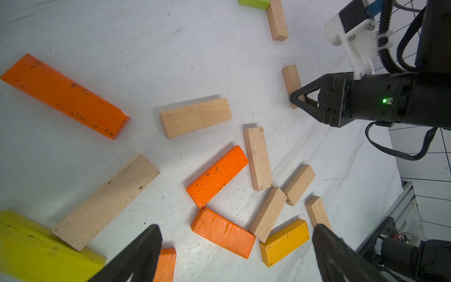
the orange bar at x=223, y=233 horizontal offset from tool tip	Left 1.1 cm
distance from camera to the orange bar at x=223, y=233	20.1 cm
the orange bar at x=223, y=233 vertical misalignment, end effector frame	Down 10.1 cm
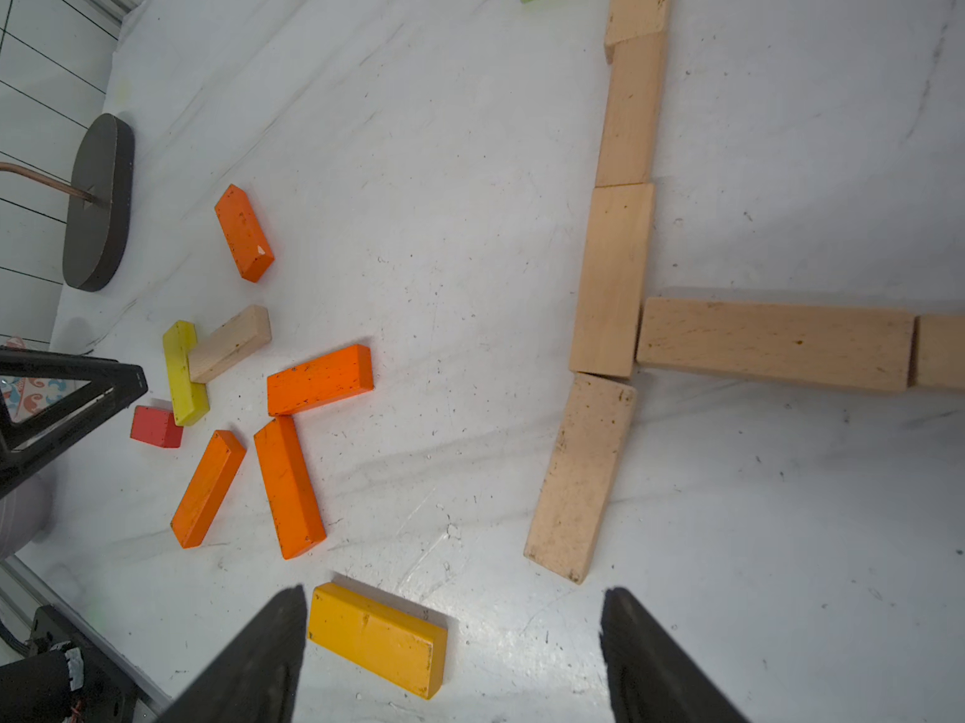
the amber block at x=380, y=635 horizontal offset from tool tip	Left 4.2 cm
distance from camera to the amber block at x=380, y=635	23.6 cm
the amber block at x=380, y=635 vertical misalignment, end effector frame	Down 14.1 cm
